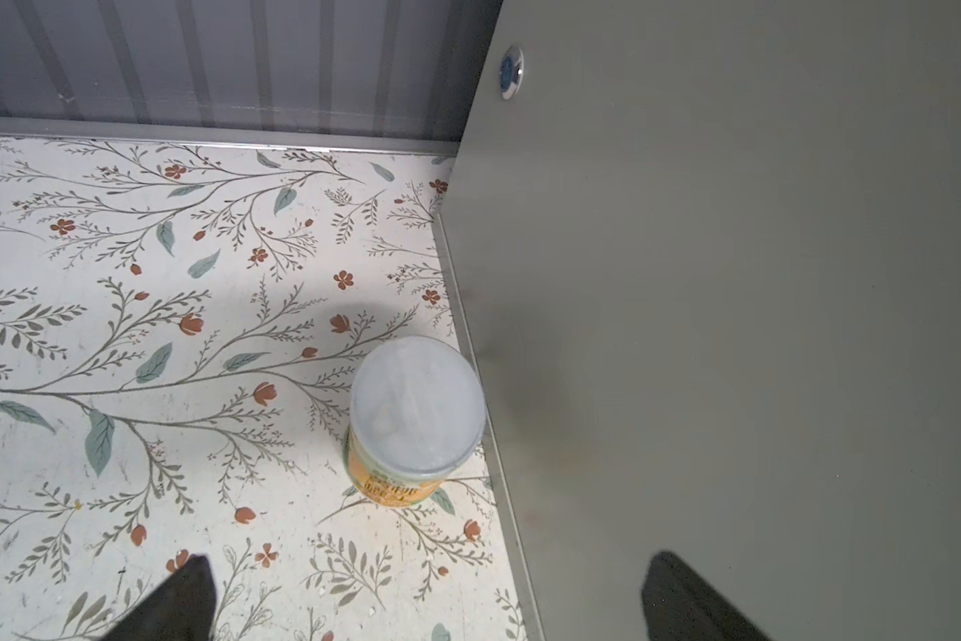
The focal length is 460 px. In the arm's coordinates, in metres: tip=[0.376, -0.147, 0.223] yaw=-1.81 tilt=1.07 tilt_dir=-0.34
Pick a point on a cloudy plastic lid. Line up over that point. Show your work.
Cloudy plastic lid: at (412, 419)
Where the gripper would land: (354, 628)
Error right in the picture ≈ 0.018 m
Error up in the picture ≈ 0.086 m
Picture right, in the arm's axes = (cos(yaw), sin(yaw)) = (cos(-1.81), sin(-1.81)) = (-0.237, -0.972)
Picture up, in the arm's axes = (-sin(yaw), cos(yaw)) = (0.972, -0.237)
Move = error right * picture right + error up * picture up = 0.018 * (-0.237, -0.972) + 0.086 * (0.972, -0.237) = (0.079, -0.038) m
New position = tip + move = (0.376, -0.147) + (0.079, -0.038) = (0.455, -0.185) m
Length of the move = sqrt(0.079^2 + (-0.038)^2) = 0.088 m
Lined up already (within 0.02 m)? 0.088 >= 0.02, so no
